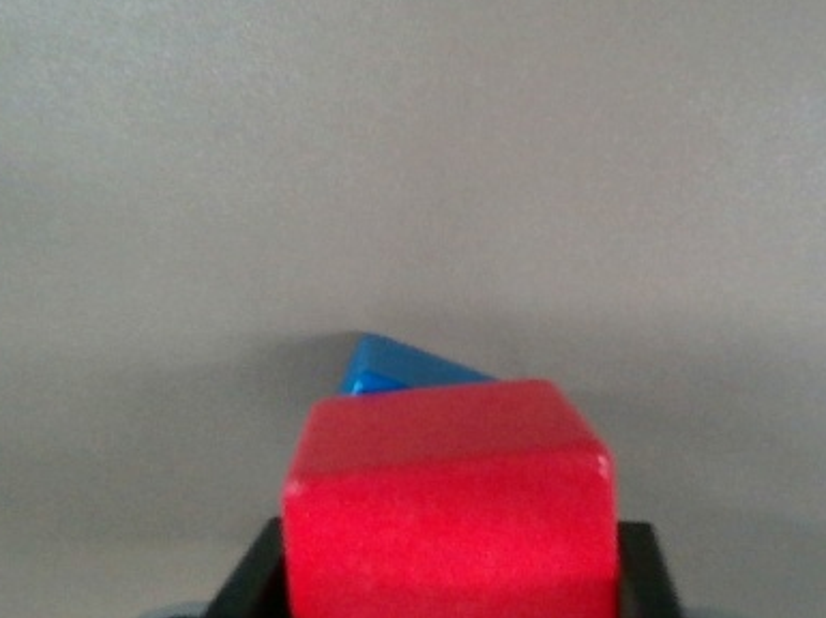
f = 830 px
**Question:** How far off is the red block from the hand's fingertips?
(1) 4.5 cm
(2) 7.1 cm
**Answer:** 1

